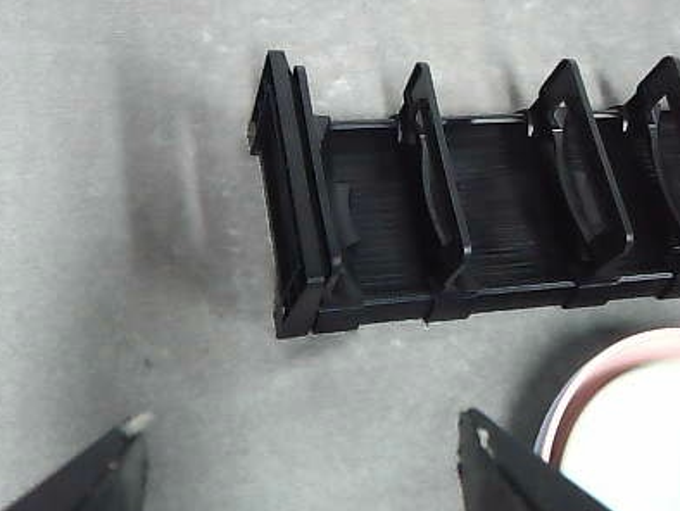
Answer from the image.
Euclidean the spot at pixel <611, 296>–the spot at pixel <335, 498> (inches): 7.4
the spot at pixel <73, 297> depth (from camera) (inches): 15.0
camera-to-spot at pixel <416, 384> distance (inches): 16.0
camera range to the spot at pixel <282, 387> (inches): 15.3
depth at the spot at pixel <473, 173> (inches): 17.9
